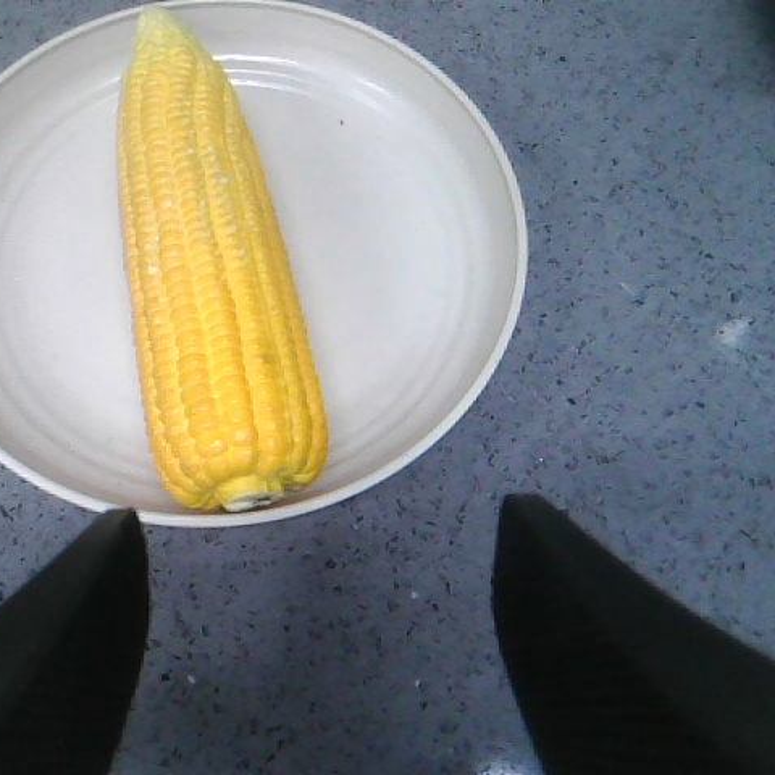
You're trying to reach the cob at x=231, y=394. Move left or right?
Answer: left
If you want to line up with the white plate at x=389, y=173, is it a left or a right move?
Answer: right
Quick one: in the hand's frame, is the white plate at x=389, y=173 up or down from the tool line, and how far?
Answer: up: 2.6cm
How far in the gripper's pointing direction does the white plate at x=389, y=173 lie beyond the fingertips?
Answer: 19.0cm
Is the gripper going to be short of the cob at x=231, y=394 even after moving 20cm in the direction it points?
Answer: no
